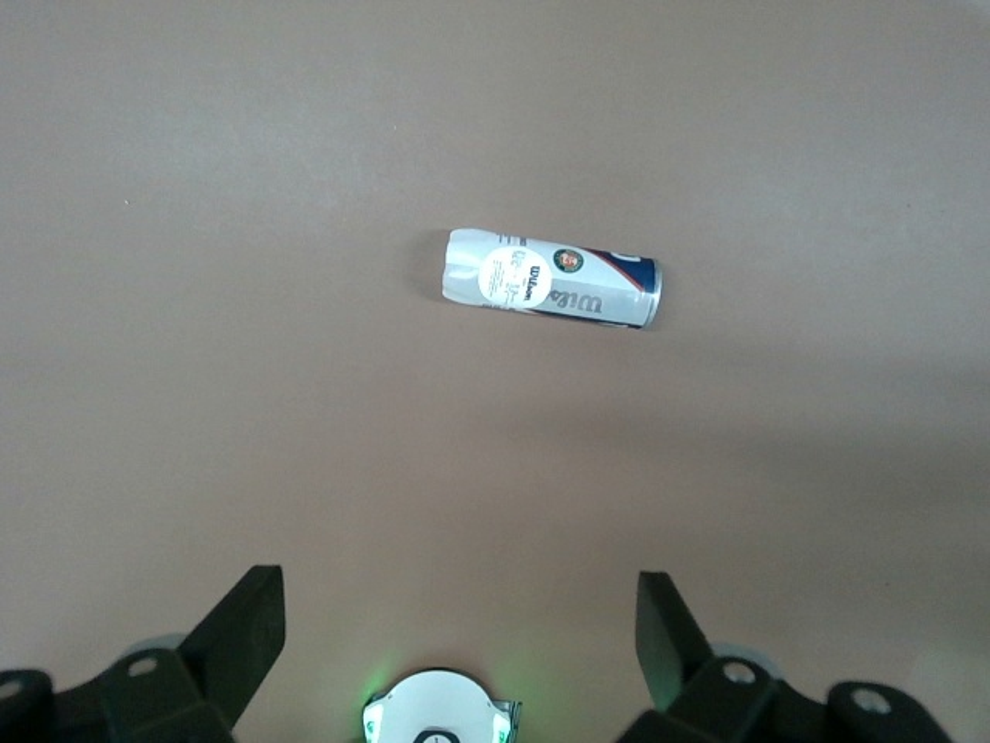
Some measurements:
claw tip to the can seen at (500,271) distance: 0.44 metres
